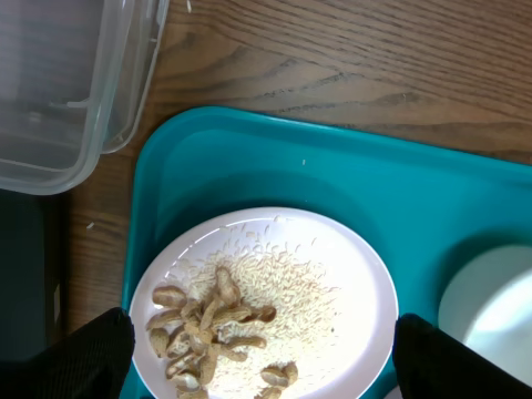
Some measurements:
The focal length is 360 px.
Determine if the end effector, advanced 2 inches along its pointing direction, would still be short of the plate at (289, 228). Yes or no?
yes
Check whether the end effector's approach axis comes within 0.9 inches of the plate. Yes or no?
no
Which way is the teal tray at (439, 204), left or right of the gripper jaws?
right
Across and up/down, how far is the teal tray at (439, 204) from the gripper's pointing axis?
right by 4.9 inches and down by 1.7 inches
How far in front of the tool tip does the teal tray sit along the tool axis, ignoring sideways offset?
6.2 inches
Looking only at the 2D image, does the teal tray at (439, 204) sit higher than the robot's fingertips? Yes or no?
yes
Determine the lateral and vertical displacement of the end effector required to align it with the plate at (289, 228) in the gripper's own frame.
right by 0.6 inches and down by 1.9 inches
